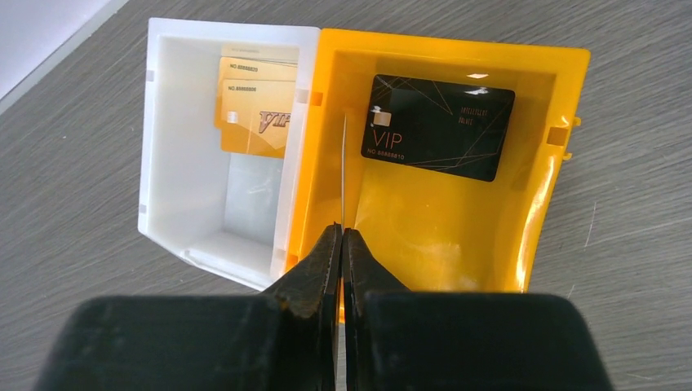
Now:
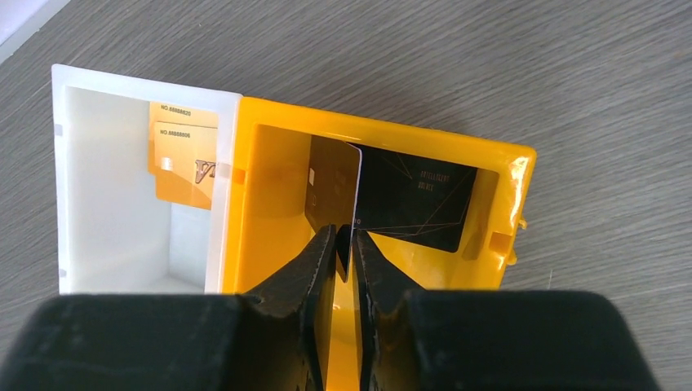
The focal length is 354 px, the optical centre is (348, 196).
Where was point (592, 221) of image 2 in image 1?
[634, 152]
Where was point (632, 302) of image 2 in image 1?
[677, 229]
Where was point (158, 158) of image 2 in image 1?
[225, 112]
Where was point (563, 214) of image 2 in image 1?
[606, 148]
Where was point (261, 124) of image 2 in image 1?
[339, 50]
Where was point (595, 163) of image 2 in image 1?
[636, 97]
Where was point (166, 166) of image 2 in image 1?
[231, 119]
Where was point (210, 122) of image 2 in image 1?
[275, 75]
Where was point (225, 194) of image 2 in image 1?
[302, 118]
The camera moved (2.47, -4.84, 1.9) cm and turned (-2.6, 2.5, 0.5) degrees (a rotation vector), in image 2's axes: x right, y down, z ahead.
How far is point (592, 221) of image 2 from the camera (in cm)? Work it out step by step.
In image 1: (634, 152)
Lens distortion: small
Without the rotation = (634, 152) rotated by (2.6, -2.5, -0.5) degrees = (611, 135)
Parallax in y = 135 − 221 = -86 px
Pixels from centre = 135 − 196 = -61 px
Depth = (focal length × move down − pixels from centre × move ahead) / parallax = (354 × (-4.84) − (-61) × 1.9) / (-86) = (-1713.36 − (-115.9)) / (-86) = -1597.46 / (-86) = 18.6 cm
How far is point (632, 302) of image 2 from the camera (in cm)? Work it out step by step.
In image 1: (677, 229)
Lens distortion: small
Without the rotation = (677, 229) rotated by (2.6, -2.5, -0.5) degrees = (649, 209)
Parallax in y = 209 − 302 = -93 px
Pixels from centre = 209 − 196 = 13 px
Depth = (focal length × move down − pixels from centre × move ahead) / parallax = (354 × (-4.84) − 13 × 1.9) / (-93) = (-1713.36 − 24.7) / (-93) = -1738.06 / (-93) = 18.7 cm
